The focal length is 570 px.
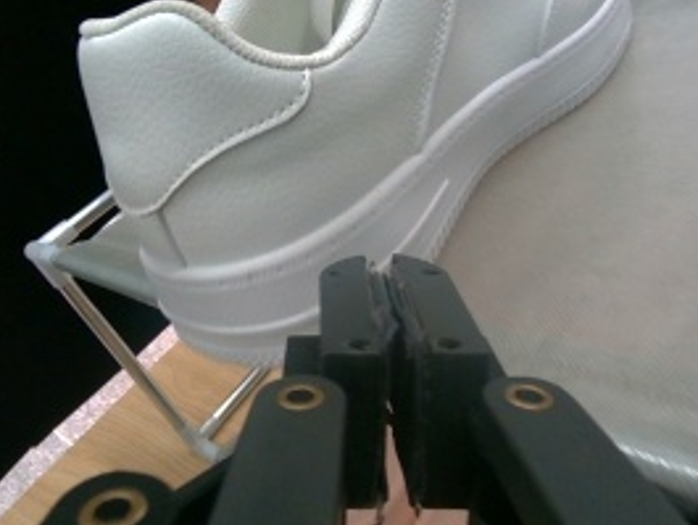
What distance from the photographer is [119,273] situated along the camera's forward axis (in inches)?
9.77

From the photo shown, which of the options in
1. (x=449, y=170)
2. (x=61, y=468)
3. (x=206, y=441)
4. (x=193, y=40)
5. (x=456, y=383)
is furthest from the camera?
(x=61, y=468)

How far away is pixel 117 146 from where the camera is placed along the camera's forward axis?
0.450 feet

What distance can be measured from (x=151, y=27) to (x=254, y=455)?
0.101m

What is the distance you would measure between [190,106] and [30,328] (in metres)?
1.198

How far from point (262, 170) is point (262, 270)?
24 millimetres

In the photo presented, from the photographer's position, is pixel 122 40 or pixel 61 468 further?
pixel 61 468

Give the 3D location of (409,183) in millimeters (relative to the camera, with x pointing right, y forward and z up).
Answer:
(17, 159, 22)

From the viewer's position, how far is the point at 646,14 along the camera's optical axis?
27.0 centimetres

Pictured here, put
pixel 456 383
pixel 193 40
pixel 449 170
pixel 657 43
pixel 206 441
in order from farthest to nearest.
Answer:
pixel 206 441
pixel 657 43
pixel 449 170
pixel 193 40
pixel 456 383

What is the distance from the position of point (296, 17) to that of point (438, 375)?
15.3 cm

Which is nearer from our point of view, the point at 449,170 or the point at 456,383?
the point at 456,383

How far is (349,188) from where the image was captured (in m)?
0.147

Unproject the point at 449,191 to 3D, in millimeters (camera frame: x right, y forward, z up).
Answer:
(30, 176, 22)

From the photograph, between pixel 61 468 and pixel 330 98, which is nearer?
pixel 330 98

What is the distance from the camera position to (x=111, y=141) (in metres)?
0.138

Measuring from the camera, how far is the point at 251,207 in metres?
0.137

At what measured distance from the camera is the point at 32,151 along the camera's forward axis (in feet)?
3.536

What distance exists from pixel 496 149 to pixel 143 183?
0.388ft

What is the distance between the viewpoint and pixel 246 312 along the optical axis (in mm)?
143

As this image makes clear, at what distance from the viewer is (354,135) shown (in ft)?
0.474

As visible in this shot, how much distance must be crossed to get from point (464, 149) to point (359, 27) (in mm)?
55

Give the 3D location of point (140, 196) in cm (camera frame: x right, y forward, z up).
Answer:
(-5.1, 13.9, 1.6)
